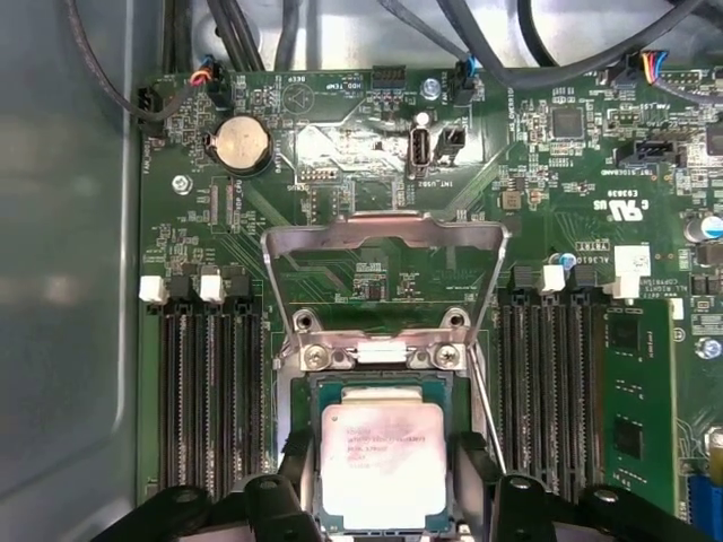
Input: In terms of depth, which comes first from the camera: point x=197, y=262 or point x=642, y=416?
Output: point x=642, y=416
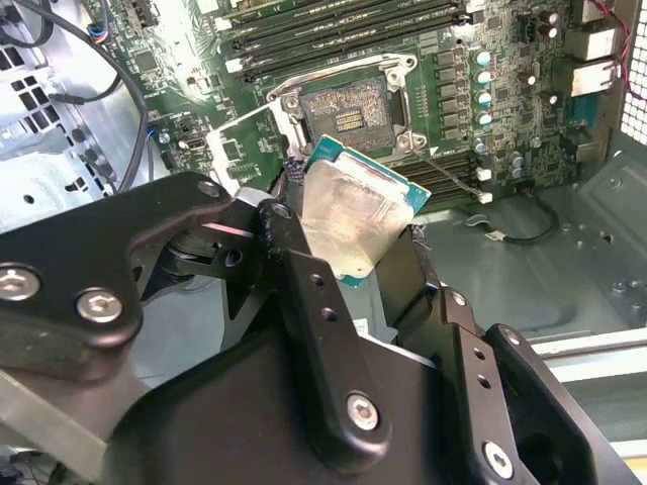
Input: In terms of depth, which comes first from the camera: the cpu at x=354, y=211 or point x=459, y=465?
Output: point x=459, y=465
